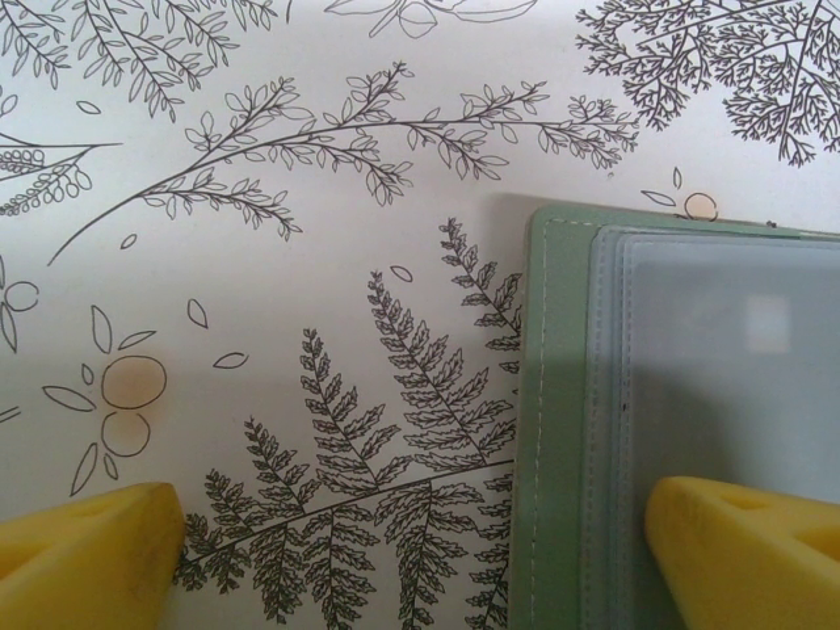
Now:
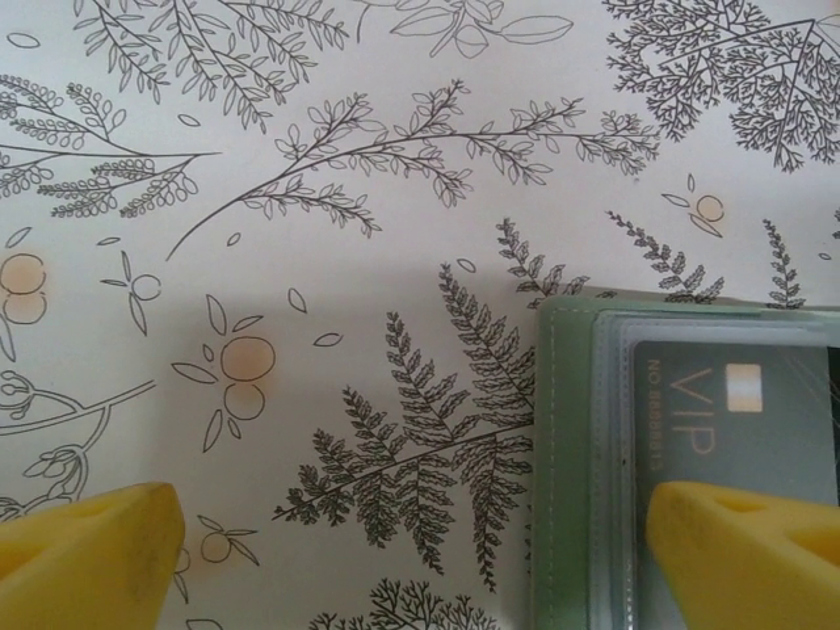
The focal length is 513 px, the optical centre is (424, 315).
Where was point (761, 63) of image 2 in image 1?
[760, 42]
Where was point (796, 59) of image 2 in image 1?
[802, 37]
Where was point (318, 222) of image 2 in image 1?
[228, 222]
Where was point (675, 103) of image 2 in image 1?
[657, 86]
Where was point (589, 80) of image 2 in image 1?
[555, 62]
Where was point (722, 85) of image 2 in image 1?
[713, 67]
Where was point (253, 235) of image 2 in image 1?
[152, 237]
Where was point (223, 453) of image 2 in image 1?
hidden
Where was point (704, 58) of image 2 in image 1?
[691, 36]
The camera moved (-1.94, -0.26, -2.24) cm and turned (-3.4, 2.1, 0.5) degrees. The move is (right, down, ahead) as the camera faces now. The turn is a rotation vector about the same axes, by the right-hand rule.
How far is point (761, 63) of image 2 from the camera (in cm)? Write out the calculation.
Match in image 1: (760, 42)
Lens distortion: small
Without the rotation = (760, 42) rotated by (3.4, -2.1, -0.5) degrees = (742, 6)
Parallax in y = 6 - 63 = -57 px
Pixels from centre = 6 - 315 = -309 px
Depth = (focal length * move down - pixels from centre * move ahead) / parallax = (513 * (-0.26) - (-309) * (-2.24)) / (-57) = (-133.38 - 692.16) / (-57) = -825.54 / (-57) = 14.5 cm
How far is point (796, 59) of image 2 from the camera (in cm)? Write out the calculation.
Match in image 1: (802, 37)
Lens distortion: small
Without the rotation = (802, 37) rotated by (3.4, -2.1, -0.5) degrees = (784, 1)
Parallax in y = 1 - 59 = -58 px
Pixels from centre = 1 - 315 = -314 px
Depth = (focal length * move down - pixels from centre * move ahead) / parallax = (513 * (-0.26) - (-314) * (-2.24)) / (-58) = (-133.38 - 703.36) / (-58) = -836.74 / (-58) = 14.4 cm
